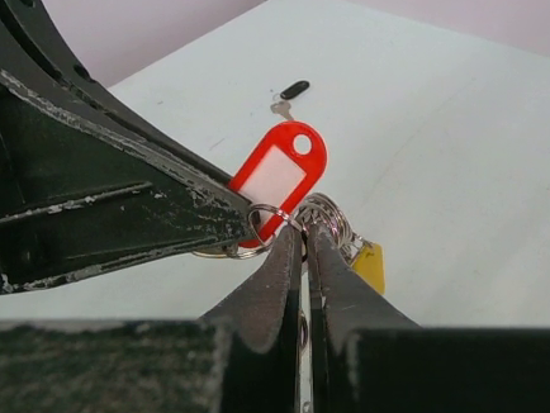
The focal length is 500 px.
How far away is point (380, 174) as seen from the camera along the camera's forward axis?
52.7 centimetres

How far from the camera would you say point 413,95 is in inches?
24.15

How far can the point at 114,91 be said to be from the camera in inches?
28.67

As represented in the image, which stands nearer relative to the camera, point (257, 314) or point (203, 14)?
point (257, 314)

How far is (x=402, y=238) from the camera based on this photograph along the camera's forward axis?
1.526ft

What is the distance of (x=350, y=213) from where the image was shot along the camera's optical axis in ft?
1.628

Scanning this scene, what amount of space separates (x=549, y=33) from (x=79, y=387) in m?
0.724

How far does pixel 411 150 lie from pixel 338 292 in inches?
18.95

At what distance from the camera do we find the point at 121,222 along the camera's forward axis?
0.168 meters

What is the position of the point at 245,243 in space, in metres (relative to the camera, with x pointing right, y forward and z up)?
(-0.010, 0.168, -0.012)

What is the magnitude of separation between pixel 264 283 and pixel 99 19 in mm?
747

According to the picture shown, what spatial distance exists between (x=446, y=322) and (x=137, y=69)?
0.639 meters

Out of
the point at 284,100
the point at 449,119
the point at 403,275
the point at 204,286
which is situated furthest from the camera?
the point at 284,100

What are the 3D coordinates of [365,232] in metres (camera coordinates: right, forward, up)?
(0.088, 0.477, -0.025)

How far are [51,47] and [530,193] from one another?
0.450 m

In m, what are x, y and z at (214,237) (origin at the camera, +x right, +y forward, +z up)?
(-0.019, 0.164, -0.010)

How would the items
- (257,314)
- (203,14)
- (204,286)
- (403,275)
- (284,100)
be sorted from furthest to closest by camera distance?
(203,14) → (284,100) → (204,286) → (403,275) → (257,314)

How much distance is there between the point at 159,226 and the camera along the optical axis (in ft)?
0.546

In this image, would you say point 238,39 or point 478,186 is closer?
point 478,186

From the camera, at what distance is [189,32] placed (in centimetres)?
84.9

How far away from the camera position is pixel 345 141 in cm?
57.5

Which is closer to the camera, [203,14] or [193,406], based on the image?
[193,406]

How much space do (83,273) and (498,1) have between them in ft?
2.170
